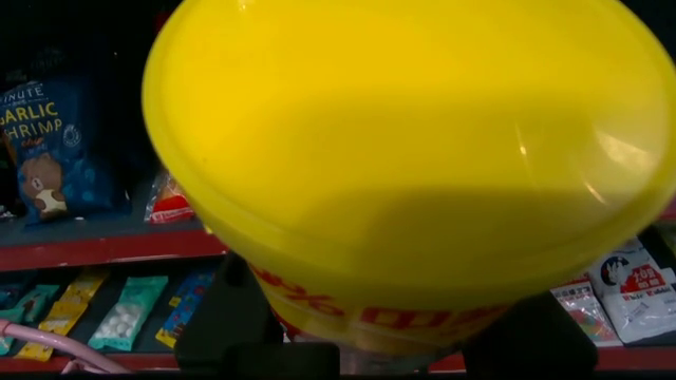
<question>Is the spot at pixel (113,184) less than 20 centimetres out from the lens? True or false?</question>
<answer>false</answer>
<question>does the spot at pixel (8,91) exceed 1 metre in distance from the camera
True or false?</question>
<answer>false</answer>
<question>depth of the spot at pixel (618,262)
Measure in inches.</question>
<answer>Close to 26.1 inches.</answer>
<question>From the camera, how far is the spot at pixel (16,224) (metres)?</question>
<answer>The camera is 0.569 metres from the spot at pixel (16,224).</answer>
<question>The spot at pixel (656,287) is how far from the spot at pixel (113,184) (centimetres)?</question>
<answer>It's about 97.1 centimetres.</answer>
